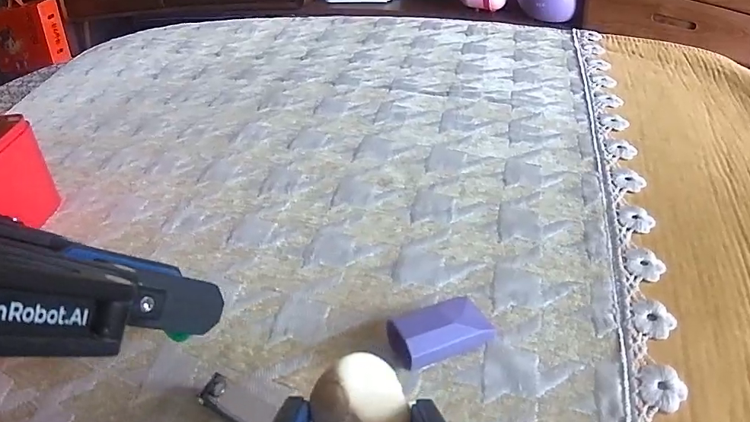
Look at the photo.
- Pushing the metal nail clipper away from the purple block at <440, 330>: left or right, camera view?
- left
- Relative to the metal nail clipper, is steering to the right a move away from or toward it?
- away from
